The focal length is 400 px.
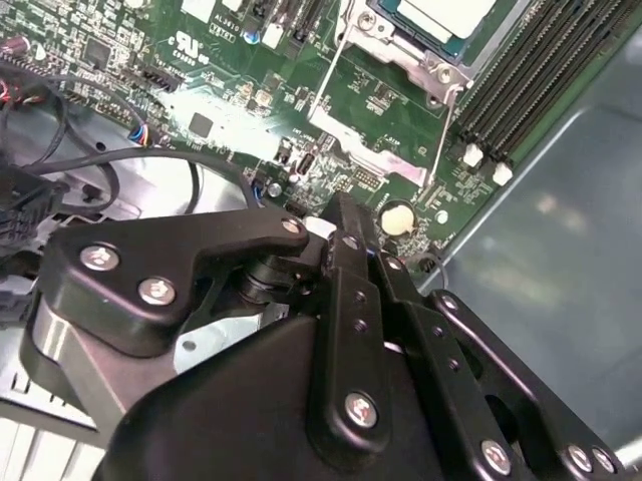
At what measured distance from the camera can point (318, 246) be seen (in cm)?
12.6

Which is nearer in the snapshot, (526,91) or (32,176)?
(32,176)

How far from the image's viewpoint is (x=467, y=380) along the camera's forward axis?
82 mm

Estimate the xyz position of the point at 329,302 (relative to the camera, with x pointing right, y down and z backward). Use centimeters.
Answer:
(0.2, 1.4, -8.8)

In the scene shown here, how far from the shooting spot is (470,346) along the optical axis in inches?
4.18

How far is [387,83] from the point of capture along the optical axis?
20.5 centimetres

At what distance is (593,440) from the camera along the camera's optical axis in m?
0.087

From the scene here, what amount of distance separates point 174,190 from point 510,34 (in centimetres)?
20.6

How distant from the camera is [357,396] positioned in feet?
0.213

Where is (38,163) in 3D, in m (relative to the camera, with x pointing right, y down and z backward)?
(-0.148, -0.039, -0.207)

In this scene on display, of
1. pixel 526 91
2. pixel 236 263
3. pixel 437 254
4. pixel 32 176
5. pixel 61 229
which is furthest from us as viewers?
pixel 437 254

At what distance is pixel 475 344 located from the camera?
10.6 cm

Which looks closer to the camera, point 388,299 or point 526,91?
point 388,299

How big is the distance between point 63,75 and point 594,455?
0.845 feet

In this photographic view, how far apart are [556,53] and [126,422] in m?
0.233

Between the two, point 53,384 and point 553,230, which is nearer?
point 53,384

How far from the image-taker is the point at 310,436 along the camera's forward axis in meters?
0.062

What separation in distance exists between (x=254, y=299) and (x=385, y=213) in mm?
141

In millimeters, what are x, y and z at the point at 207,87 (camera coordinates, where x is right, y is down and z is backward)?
(-59, -79, -206)

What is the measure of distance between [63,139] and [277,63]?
12.5 centimetres

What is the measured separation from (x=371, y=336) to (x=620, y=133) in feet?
0.555

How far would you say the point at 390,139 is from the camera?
220mm

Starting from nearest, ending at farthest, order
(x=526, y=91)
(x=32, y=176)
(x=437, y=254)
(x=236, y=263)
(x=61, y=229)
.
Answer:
(x=61, y=229), (x=236, y=263), (x=32, y=176), (x=526, y=91), (x=437, y=254)
